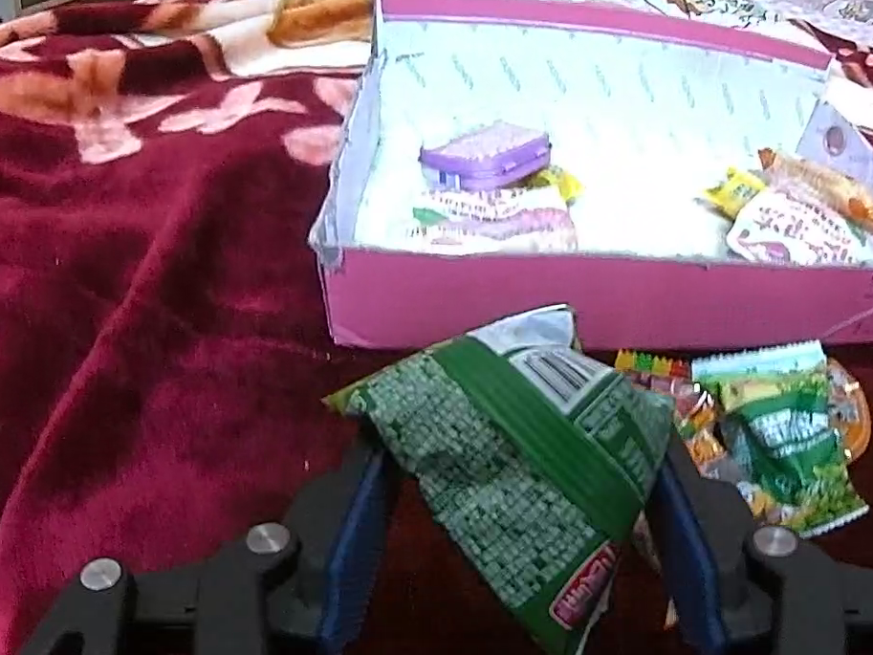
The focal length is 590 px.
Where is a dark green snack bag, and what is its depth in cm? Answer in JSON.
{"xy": [532, 475], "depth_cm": 8.9}
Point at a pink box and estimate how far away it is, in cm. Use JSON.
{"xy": [637, 298], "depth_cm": 20.3}
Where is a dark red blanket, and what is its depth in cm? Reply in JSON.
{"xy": [63, 294], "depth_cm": 18.5}
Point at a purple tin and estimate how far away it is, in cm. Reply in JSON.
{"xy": [486, 158], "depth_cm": 25.2}
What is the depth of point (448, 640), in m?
0.136
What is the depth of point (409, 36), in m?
0.292
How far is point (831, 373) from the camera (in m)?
0.210
